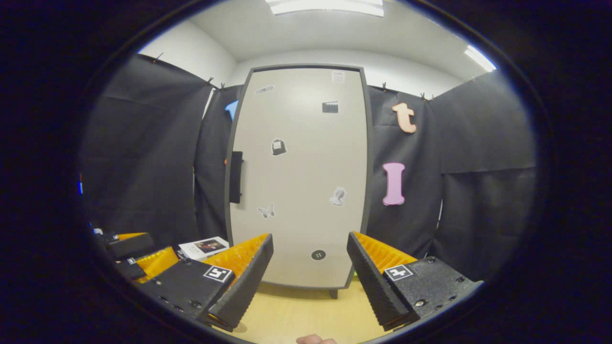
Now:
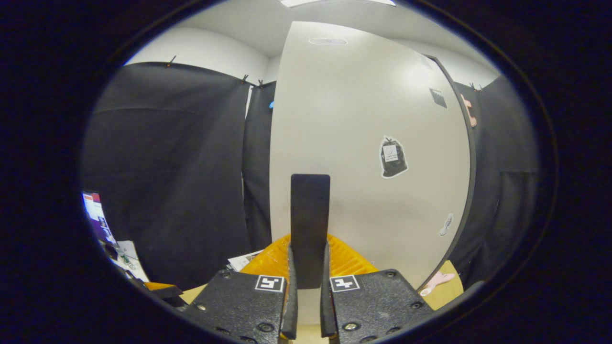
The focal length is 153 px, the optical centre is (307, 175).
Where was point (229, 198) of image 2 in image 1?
[181, 190]
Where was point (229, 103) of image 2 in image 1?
[192, 103]
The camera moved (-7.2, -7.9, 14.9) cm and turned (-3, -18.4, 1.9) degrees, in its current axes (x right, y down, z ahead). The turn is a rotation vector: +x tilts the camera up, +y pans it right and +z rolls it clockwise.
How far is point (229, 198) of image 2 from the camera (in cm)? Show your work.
Match in image 1: (181, 190)
Lens distortion: too large to triangulate
Depth by eye ≈ 89.7 cm
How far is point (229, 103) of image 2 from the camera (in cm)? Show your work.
Match in image 1: (192, 103)
Lens distortion: too large to triangulate
Depth by eye ≈ 84.9 cm
